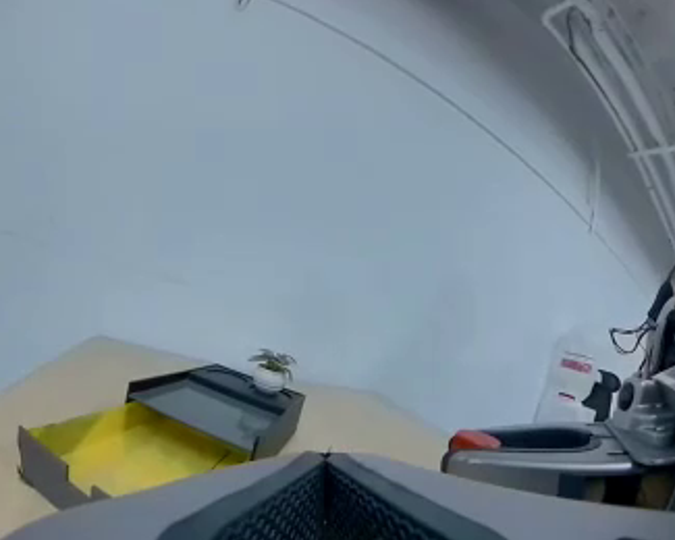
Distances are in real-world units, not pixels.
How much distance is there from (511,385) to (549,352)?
1.397ft

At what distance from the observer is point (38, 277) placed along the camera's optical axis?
73.7cm

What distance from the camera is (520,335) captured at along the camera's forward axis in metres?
1.627

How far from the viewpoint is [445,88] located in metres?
1.412

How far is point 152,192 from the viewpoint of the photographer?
893 millimetres

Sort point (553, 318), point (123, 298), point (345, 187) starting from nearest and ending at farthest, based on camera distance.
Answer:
1. point (123, 298)
2. point (345, 187)
3. point (553, 318)

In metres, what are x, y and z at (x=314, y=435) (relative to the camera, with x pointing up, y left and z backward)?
(-0.341, 0.046, -0.593)

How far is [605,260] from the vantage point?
84.73 inches

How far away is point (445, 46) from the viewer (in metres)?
1.431

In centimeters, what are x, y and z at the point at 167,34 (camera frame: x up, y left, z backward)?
(85.6, 59.4, -89.8)

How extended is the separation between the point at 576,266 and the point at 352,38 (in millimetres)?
2004

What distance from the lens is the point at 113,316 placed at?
835 mm

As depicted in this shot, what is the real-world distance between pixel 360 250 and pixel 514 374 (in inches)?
48.09

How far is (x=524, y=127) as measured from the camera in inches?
66.21

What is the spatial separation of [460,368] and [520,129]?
1426 mm

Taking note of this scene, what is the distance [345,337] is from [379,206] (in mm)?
530

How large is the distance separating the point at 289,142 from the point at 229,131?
21.4 cm

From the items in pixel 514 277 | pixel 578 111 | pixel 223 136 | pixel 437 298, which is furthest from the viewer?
pixel 578 111

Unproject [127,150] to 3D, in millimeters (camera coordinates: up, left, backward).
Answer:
(393, 662, -859)

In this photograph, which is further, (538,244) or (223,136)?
(538,244)

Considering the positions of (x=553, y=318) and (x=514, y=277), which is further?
(x=553, y=318)

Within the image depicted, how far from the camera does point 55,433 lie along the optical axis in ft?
0.803

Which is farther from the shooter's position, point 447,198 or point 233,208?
point 447,198
